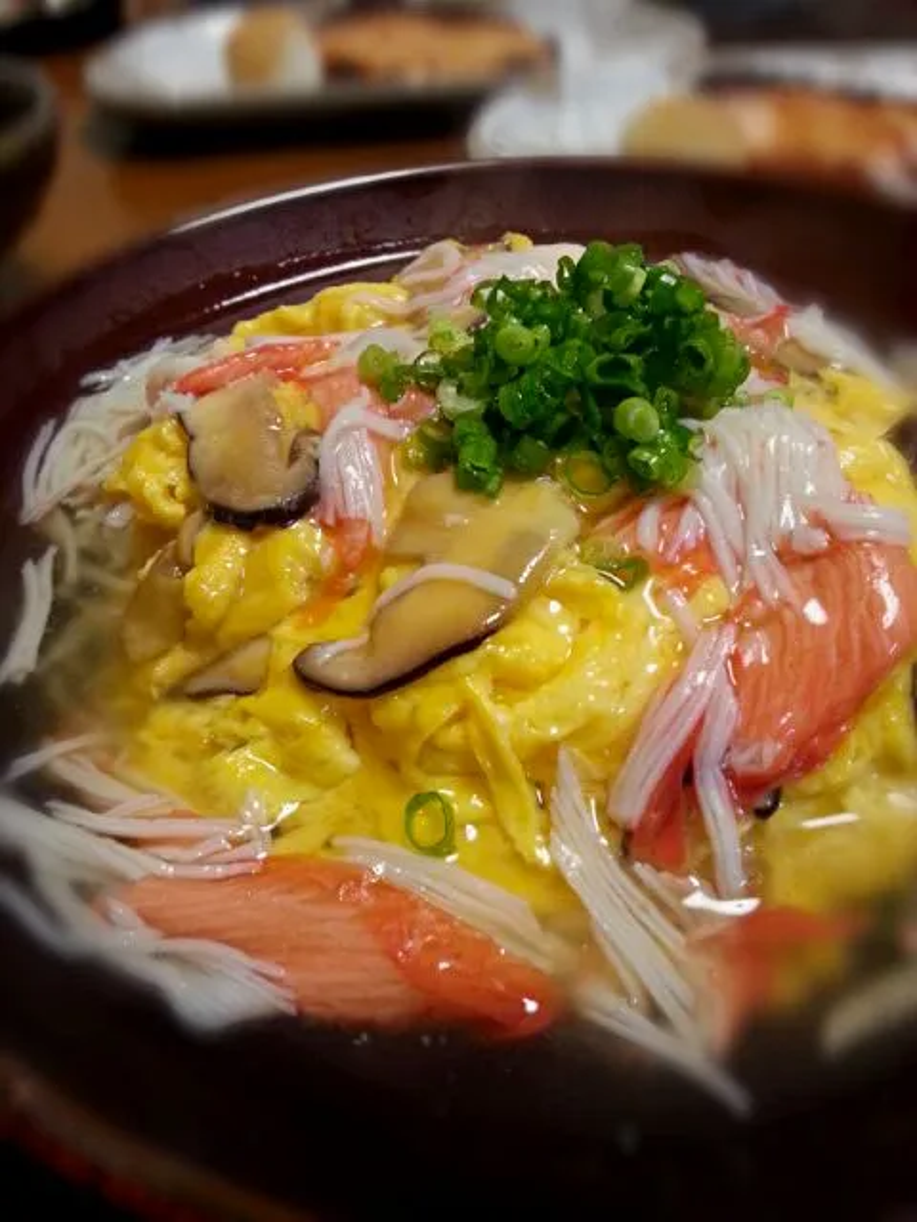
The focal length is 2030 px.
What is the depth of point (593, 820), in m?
0.291
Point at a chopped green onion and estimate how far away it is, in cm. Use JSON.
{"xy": [574, 377], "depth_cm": 29.9}
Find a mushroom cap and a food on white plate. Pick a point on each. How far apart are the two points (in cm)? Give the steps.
Mushroom cap: at (444, 598), depth: about 29.0 cm
Food on white plate: at (428, 46), depth: about 66.7 cm
Gap in the image plane: about 18.3 cm
Depth gap = 66.7 - 29.0 = 37.7 cm
Total distance = sqrt(gap in the image plane^2 + depth gap^2) = sqrt(18.3^2 + 37.7^2) = 41.9 cm
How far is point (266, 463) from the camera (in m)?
0.308
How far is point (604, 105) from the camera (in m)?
0.652
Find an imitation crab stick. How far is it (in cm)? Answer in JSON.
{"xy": [354, 946], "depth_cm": 27.6}
